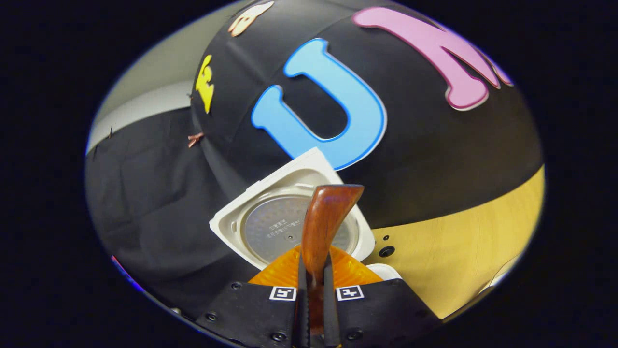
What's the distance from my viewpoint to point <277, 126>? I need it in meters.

0.381 m

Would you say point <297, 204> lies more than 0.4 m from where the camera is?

no

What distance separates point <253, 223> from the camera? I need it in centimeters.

21.7 cm

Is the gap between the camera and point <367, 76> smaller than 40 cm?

yes

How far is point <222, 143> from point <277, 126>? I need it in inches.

13.9 in

